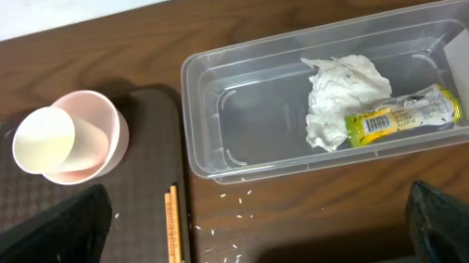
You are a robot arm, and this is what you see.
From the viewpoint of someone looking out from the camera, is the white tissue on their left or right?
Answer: Right.
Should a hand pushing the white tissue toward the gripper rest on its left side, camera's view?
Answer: No.
